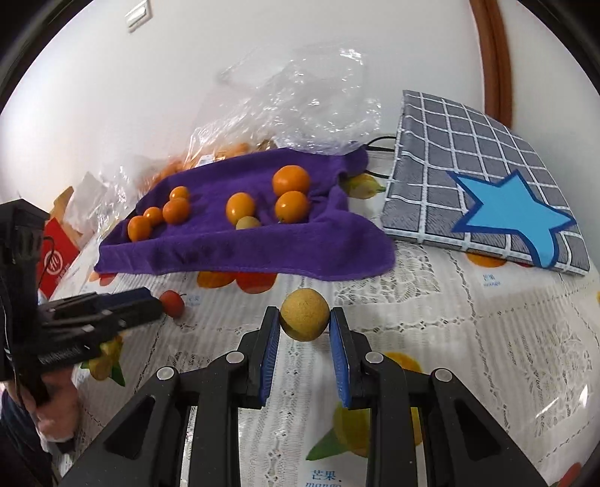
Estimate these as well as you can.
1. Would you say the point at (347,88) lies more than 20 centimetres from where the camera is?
Yes.
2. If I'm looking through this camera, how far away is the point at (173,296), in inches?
~6.6 inches.
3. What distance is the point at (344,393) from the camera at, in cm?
~6.8 centimetres.
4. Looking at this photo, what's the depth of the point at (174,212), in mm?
~269 millimetres.
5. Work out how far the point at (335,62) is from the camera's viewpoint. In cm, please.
~23.1 centimetres.
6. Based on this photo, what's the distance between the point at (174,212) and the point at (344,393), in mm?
~294 millimetres.
